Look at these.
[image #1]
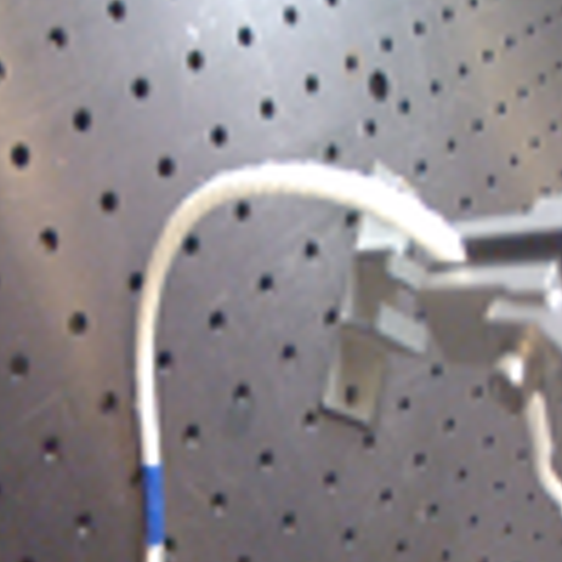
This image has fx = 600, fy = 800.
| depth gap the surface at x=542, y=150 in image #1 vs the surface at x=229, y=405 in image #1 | 115 mm |
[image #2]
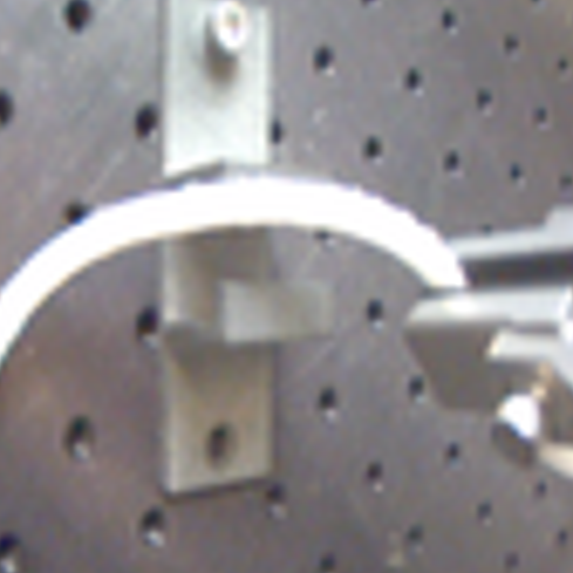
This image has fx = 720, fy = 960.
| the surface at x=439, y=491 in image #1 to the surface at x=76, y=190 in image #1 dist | 217 mm |
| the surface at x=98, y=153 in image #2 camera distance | 158 mm |
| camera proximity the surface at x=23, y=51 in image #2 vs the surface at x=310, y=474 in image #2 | The surface at x=23, y=51 in image #2 |
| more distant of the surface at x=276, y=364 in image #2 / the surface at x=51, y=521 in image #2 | The surface at x=276, y=364 in image #2 |
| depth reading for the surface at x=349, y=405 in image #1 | 273 mm |
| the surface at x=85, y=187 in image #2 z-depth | 156 mm |
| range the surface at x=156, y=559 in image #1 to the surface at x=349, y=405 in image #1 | 104 mm |
